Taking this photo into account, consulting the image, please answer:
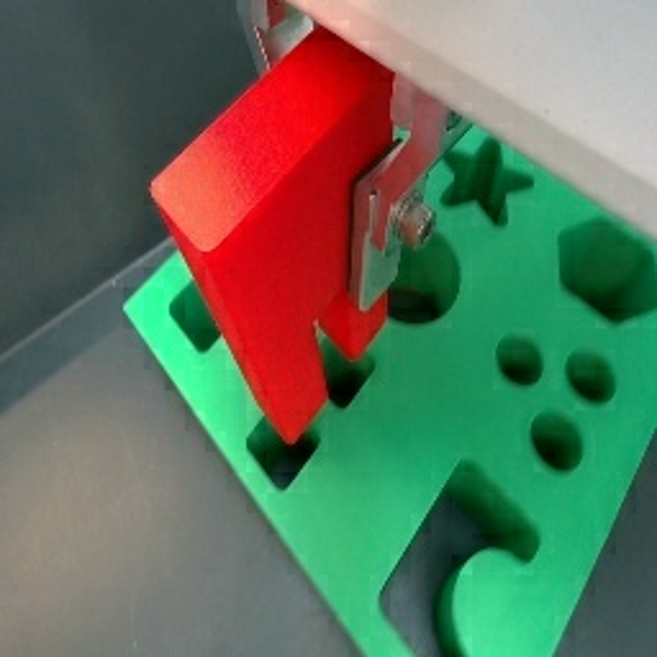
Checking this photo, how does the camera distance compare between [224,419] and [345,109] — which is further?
[224,419]

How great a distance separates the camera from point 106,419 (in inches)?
9.88

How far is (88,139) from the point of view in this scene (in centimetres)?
25.3

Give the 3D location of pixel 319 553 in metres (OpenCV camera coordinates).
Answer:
(-0.001, 0.070, 0.165)

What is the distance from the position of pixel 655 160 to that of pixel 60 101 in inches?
11.24

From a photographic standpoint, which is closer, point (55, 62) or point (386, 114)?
point (386, 114)

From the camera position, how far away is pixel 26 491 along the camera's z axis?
23.7 cm

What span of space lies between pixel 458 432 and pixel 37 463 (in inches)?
9.68

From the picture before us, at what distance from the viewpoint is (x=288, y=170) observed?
98 mm

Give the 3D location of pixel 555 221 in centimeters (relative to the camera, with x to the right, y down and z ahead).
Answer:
(13.1, -4.4, 22.1)

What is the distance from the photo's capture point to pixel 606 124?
5.9cm

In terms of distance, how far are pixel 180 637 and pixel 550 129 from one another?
22.5 centimetres

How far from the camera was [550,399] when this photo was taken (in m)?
0.18

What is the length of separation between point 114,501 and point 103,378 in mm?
64

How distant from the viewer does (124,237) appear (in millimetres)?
288

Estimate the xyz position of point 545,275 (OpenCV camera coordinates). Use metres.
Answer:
(0.117, -0.021, 0.208)

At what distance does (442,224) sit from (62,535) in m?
0.25

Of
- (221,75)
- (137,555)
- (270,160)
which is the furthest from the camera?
(221,75)

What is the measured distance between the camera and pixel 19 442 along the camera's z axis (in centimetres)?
25.0

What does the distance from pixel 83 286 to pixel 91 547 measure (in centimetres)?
13.8

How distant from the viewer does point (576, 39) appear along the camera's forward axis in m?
0.06

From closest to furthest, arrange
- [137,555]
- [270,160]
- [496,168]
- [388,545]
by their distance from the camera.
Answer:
[270,160] < [388,545] < [137,555] < [496,168]

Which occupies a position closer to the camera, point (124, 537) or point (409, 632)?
point (409, 632)
